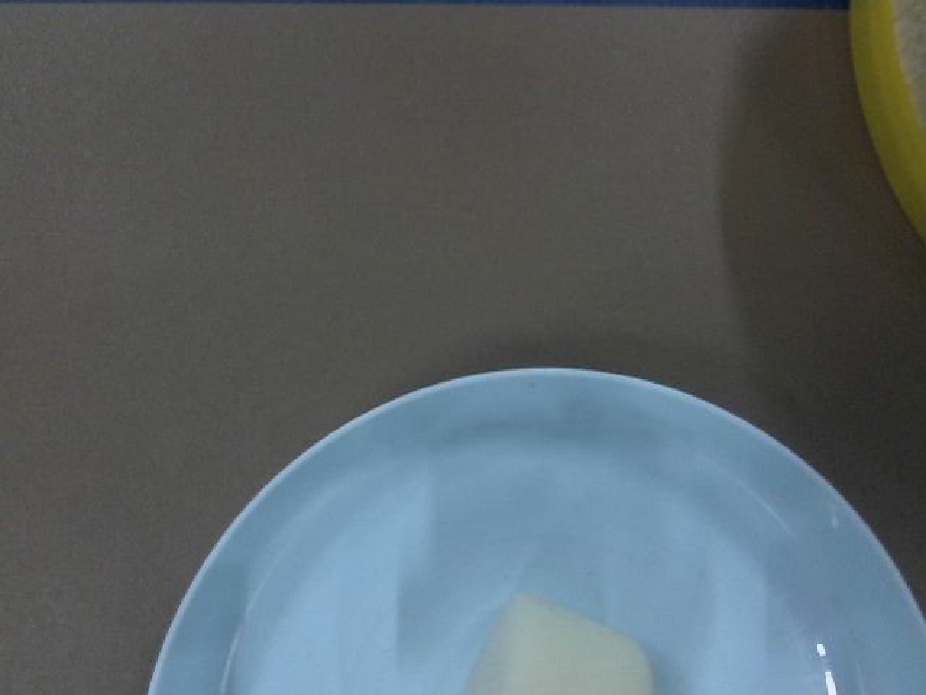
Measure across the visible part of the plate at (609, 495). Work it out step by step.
True span ≈ 14.6 cm
Edges: (226, 532), (870, 532)
Apparent span = 870 - 226 = 644 px
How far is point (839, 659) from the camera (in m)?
0.162
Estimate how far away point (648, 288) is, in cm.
18.1
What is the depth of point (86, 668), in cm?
17.1
